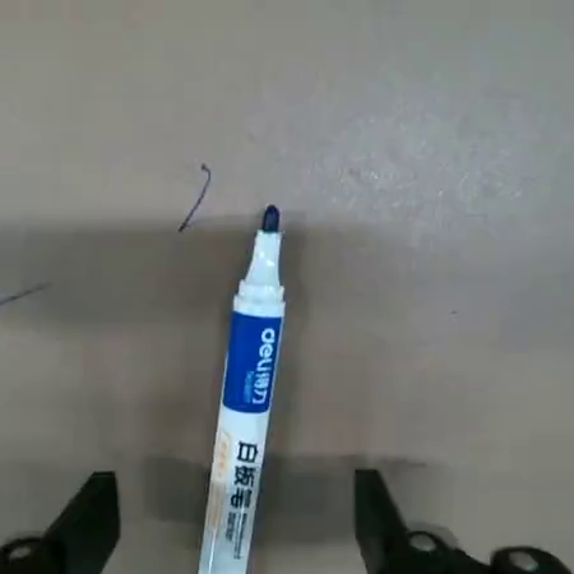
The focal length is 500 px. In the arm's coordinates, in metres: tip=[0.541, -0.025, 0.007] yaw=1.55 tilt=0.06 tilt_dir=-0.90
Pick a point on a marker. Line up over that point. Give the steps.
Marker: at (253, 356)
Where the gripper would land: (239, 481)
Offset right in the picture: about 0.006 m
Offset up in the picture: about 0.043 m
Picture right, in the arm's axes = (cos(yaw), sin(yaw)) = (cos(1.55), sin(1.55)) = (0.021, 1.000)
Picture up, in the arm's axes = (-sin(yaw), cos(yaw)) = (-1.000, 0.021)
Move = offset right * picture right + offset up * picture up = 0.006 * (0.021, 1.000) + 0.043 * (-1.000, 0.021) = (-0.043, 0.007) m
New position = tip + move = (0.541, -0.025) + (-0.043, 0.007) = (0.498, -0.018) m
Distance to move = sqrt((-0.043)^2 + 0.007^2) = 0.044 m
Already lined up (within 0.02 m)? 0.044 >= 0.02, so no
